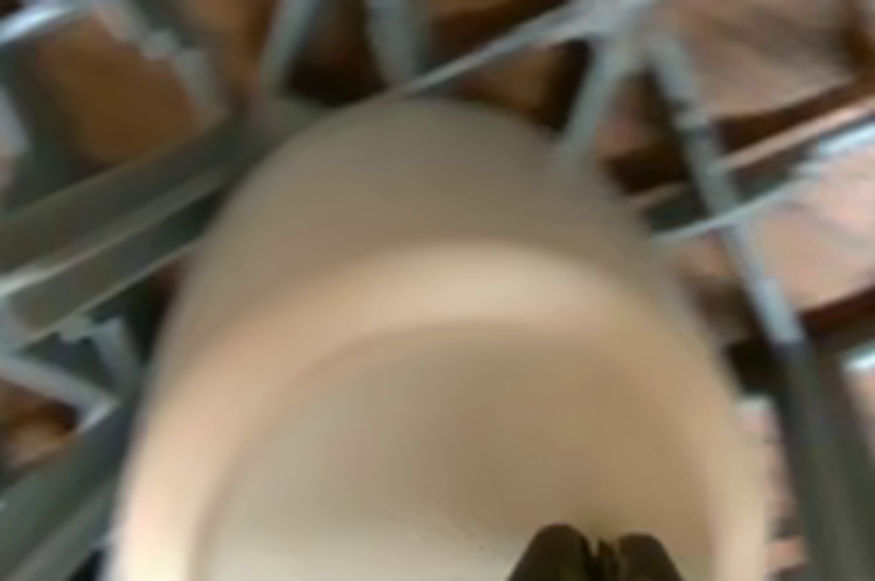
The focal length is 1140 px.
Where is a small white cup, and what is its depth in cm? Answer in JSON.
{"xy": [442, 386], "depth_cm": 11.7}
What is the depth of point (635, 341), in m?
0.12
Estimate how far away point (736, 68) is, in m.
0.20
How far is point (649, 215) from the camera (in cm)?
20.1
